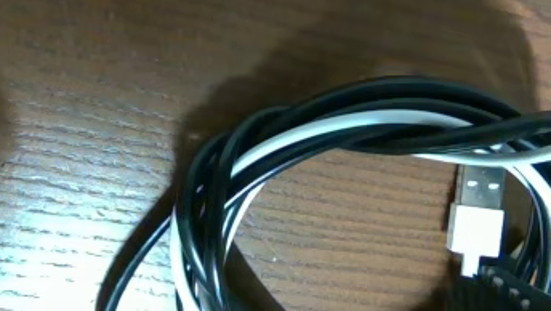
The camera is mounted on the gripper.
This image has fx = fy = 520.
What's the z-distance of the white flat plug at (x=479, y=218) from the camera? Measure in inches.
6.1 in
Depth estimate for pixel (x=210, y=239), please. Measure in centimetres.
12.0 cm
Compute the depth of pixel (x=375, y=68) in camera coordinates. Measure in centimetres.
14.1 cm
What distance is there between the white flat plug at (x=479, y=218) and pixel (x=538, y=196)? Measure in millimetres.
22 mm
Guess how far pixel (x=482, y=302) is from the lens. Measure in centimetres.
9.7 cm
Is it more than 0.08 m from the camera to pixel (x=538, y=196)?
yes
